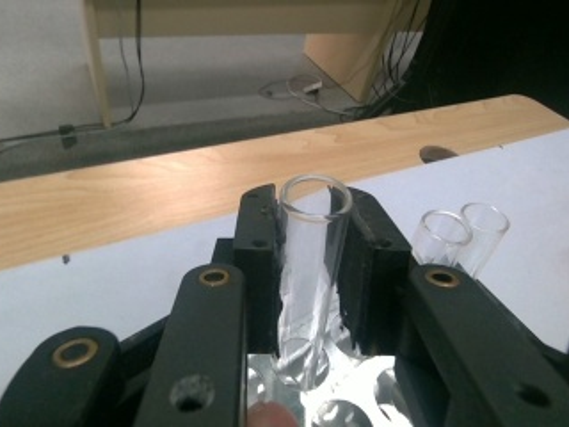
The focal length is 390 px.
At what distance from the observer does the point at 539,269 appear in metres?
0.281

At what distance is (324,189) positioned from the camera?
0.338 ft

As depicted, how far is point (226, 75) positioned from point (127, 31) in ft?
2.283

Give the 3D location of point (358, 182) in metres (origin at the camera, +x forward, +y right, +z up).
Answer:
(0.316, 0.059, 0.025)

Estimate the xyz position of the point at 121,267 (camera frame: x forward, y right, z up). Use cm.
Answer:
(22.0, -9.5, -3.2)

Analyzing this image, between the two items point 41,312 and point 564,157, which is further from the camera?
point 564,157

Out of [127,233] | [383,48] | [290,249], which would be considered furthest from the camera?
[383,48]

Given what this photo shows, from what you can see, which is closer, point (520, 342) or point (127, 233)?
point (520, 342)

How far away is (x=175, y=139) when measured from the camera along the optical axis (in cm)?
145.3

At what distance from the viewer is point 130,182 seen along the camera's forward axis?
0.300m

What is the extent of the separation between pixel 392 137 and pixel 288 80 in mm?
1625

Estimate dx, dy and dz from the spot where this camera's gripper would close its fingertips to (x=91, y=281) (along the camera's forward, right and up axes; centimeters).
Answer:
(9.9, -11.2, -3.7)

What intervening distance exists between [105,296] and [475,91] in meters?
1.382

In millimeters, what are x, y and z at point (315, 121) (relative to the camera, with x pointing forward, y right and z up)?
(1694, 133, 400)

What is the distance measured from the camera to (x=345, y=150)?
0.383 meters

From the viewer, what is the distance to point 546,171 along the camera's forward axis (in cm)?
37.8

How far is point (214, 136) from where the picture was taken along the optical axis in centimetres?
151.1

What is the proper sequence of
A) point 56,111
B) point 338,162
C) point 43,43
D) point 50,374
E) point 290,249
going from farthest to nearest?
point 43,43 > point 56,111 > point 338,162 > point 290,249 > point 50,374

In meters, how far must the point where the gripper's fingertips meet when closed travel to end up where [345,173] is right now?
0.252

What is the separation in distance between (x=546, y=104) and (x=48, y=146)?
1582mm

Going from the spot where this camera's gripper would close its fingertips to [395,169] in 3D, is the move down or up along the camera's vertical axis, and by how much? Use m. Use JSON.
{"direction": "up", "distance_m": 0.043}

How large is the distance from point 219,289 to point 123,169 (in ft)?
0.891

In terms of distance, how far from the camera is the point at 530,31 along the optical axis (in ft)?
3.648

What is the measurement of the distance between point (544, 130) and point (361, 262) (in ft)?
1.675

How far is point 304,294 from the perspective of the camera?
0.093 m

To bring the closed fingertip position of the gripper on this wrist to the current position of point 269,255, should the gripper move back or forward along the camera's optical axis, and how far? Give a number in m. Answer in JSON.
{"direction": "back", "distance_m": 0.031}

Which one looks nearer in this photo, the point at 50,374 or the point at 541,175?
the point at 50,374
